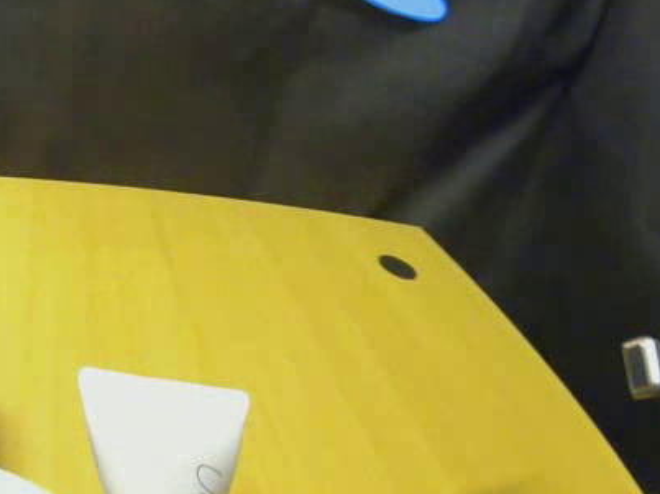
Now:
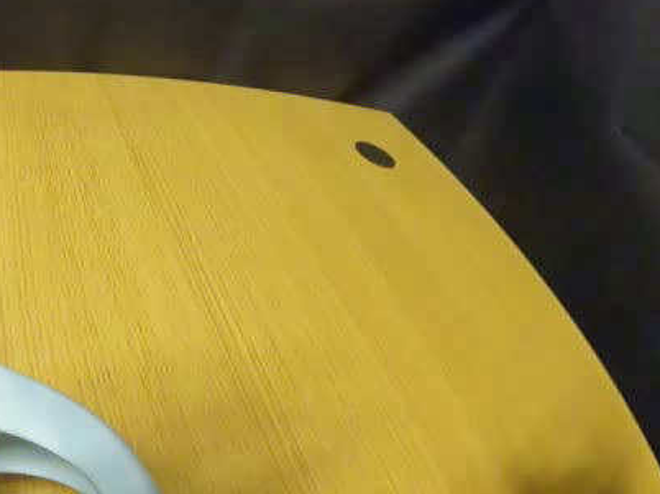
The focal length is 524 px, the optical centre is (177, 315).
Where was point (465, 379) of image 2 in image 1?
[462, 467]
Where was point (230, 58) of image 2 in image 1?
[266, 177]
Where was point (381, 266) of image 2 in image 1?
[388, 365]
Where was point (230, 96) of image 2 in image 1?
[265, 212]
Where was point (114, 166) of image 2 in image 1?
[149, 270]
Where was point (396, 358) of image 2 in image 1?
[391, 445]
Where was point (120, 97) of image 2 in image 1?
[164, 211]
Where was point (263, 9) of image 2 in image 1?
[294, 130]
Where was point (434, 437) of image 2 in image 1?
out of view
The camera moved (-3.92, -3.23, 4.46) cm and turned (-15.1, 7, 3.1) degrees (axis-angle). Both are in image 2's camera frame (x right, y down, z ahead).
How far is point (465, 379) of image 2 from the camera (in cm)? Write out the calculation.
Same point in image 1: (462, 467)
Lens distortion: too large to triangulate
Depth ≈ 36.4 cm
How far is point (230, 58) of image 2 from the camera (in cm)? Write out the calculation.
Same point in image 1: (266, 177)
Lens distortion: too large to triangulate
Depth ≈ 55.8 cm
